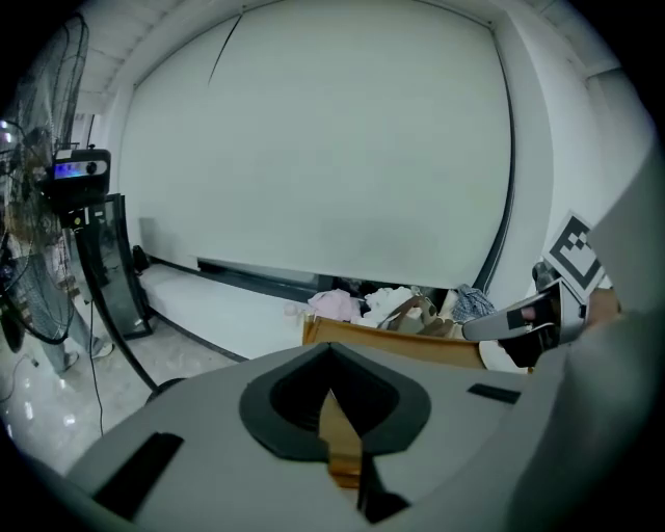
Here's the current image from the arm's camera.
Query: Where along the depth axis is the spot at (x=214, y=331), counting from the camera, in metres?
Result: roughly 0.780 m
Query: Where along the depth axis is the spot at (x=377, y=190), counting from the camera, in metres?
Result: roughly 0.592 m
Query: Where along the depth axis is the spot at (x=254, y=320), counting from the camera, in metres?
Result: roughly 0.787 m
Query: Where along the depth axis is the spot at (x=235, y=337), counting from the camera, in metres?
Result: roughly 0.763 m
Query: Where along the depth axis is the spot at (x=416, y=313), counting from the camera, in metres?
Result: roughly 0.597 m
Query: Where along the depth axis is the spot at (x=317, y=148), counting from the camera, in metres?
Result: roughly 0.548 m
